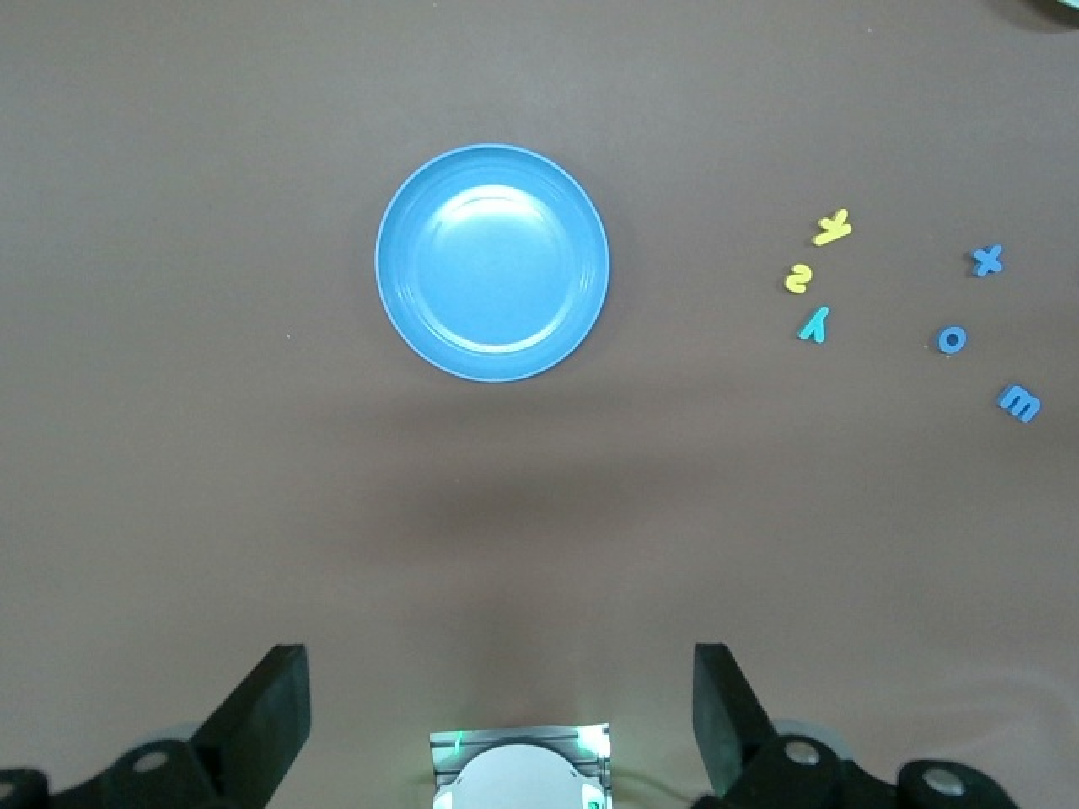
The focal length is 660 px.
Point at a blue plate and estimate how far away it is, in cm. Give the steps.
Pixel: (491, 262)
Opposite edges: (492, 144), (492, 381)
Size in the image = 381 - 144 = 237 px
Actual size ≈ 19.9 cm
Distance = focal length × actual size / size in the image = 660 × 19.9 / 237 = 55.4 cm
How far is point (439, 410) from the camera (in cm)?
61.0
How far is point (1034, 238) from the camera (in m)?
0.58
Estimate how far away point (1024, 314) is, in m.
0.60
